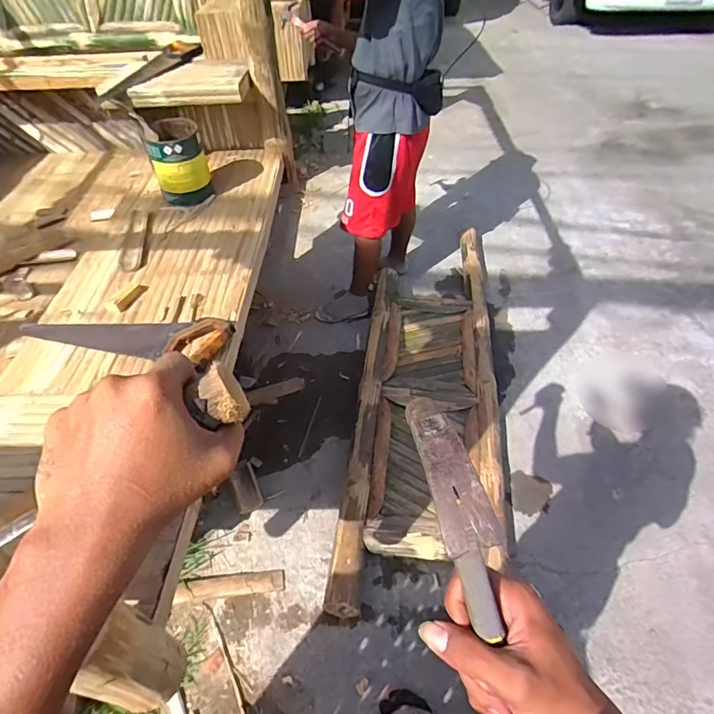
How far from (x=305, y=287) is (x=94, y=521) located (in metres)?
2.163

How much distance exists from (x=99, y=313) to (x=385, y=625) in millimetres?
1129

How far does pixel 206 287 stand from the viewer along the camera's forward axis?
3.805 feet

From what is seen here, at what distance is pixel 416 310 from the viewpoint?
80.98 inches

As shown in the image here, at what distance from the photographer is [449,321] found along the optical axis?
1.996m

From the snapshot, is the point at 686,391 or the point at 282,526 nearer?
the point at 282,526

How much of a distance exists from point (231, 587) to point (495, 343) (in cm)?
139.8

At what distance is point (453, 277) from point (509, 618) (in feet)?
6.919

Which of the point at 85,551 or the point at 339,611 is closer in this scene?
the point at 85,551

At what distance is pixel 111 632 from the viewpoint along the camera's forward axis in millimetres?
514

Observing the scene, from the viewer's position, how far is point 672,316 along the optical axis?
7.122 feet

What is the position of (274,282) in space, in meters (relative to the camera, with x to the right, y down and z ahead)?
(-0.434, -0.392, 2.415)

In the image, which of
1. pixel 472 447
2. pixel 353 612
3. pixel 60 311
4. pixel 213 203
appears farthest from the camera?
pixel 472 447

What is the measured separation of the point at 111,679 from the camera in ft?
1.765

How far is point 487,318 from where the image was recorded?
2043 millimetres

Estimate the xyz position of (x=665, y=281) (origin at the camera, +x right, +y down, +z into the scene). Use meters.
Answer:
(1.623, -0.396, 2.423)

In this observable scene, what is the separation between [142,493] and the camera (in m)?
0.243

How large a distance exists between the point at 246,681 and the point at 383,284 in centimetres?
159.1

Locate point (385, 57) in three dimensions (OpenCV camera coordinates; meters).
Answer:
(0.092, -0.983, 1.510)

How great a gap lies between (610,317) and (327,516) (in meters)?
1.586

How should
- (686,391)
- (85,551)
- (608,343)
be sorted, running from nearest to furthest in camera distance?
(85,551) < (686,391) < (608,343)

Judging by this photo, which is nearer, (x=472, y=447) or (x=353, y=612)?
(x=353, y=612)

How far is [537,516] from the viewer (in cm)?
150.5
